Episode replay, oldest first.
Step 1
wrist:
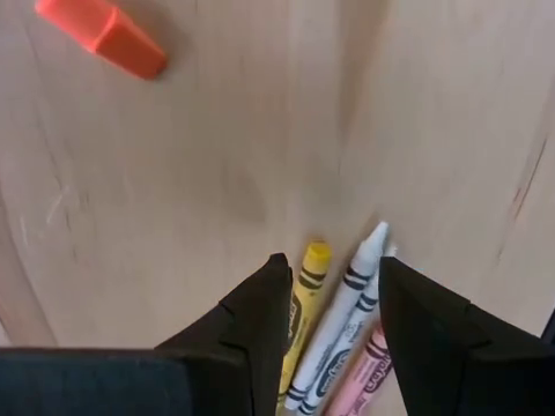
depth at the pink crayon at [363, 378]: 7 in
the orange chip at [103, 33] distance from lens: 3 in
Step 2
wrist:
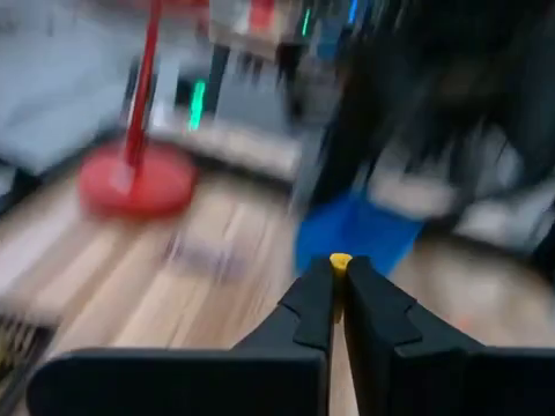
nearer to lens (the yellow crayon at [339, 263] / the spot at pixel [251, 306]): the yellow crayon at [339, 263]
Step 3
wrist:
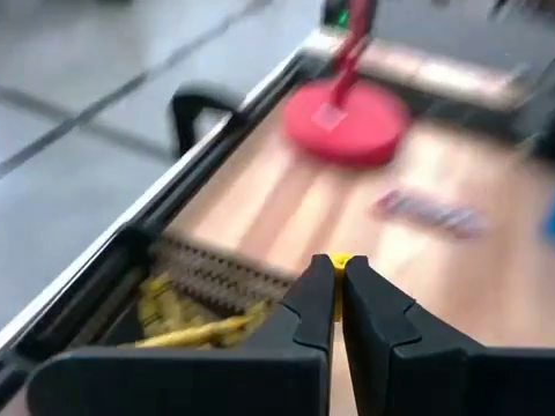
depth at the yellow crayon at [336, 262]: 4 in
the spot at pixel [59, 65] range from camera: 90 in
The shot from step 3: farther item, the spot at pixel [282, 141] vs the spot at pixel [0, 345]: the spot at pixel [282, 141]
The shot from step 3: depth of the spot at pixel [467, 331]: 11 in
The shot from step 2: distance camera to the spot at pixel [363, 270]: 4 in
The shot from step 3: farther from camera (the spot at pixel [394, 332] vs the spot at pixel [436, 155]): the spot at pixel [436, 155]
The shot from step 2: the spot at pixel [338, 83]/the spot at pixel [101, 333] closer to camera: the spot at pixel [338, 83]
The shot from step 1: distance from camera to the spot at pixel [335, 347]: 6 in
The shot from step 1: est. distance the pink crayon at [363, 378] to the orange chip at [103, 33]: 6 in
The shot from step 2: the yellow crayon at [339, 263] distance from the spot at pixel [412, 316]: 1 in
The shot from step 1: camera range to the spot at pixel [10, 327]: 5 in
